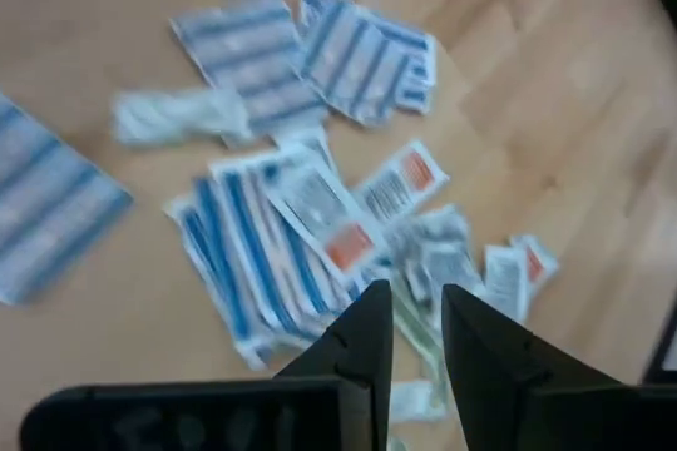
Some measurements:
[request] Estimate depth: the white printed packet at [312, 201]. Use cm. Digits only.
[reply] 20.0
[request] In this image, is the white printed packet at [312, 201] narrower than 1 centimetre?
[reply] no
